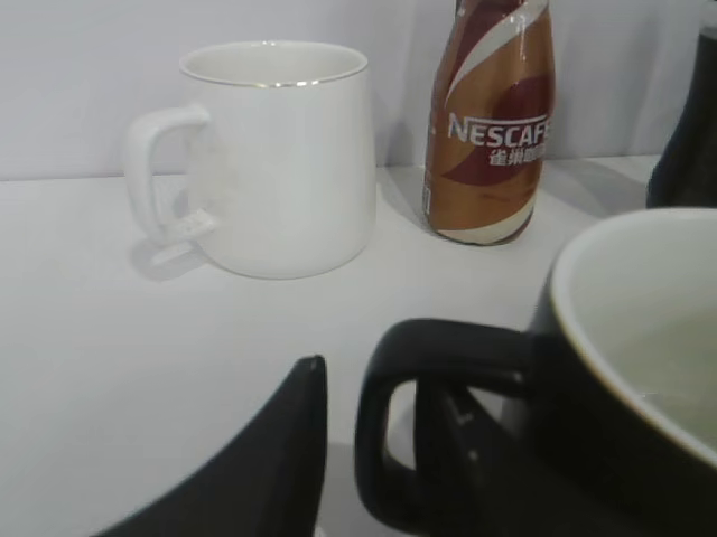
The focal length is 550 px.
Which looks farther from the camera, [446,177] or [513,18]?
[446,177]

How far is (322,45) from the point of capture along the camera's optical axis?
26.9 centimetres

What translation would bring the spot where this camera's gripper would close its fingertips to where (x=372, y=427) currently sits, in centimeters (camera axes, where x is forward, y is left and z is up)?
(-0.8, -0.1, -0.5)

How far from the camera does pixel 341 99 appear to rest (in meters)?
0.22

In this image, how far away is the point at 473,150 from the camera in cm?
24.7

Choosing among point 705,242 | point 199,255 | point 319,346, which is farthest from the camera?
point 199,255

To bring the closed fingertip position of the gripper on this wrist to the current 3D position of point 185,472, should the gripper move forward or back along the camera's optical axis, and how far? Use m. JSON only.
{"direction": "forward", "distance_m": 0.039}

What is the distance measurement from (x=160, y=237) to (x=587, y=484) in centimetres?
18.3

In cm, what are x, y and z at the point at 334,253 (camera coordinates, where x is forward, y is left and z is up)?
(24.8, 1.1, -0.1)

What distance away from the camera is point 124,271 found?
0.818ft

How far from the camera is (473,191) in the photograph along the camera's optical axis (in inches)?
10.06

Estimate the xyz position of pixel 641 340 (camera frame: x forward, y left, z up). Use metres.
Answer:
(0.125, -0.063, -0.020)

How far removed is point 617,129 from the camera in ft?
1.23

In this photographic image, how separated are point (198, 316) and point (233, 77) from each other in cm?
11.6

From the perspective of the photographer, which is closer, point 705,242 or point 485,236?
point 705,242

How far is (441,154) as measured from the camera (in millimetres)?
259

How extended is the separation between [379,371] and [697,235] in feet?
0.25

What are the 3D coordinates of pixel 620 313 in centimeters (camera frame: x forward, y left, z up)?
(12.2, -5.7, -1.4)

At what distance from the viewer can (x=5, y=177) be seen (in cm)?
33.4

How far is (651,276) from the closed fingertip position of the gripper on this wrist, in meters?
0.07

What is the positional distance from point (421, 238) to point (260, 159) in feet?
0.32

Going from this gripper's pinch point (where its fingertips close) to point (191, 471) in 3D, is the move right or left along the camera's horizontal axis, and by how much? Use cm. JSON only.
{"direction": "left", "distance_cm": 5.1}

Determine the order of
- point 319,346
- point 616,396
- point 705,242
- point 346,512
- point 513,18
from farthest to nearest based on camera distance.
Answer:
1. point 513,18
2. point 319,346
3. point 346,512
4. point 705,242
5. point 616,396

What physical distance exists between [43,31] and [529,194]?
267 mm

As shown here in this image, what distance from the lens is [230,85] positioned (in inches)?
8.11

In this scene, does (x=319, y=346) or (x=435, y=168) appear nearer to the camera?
(x=319, y=346)

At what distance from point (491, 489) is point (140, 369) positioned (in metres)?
0.16
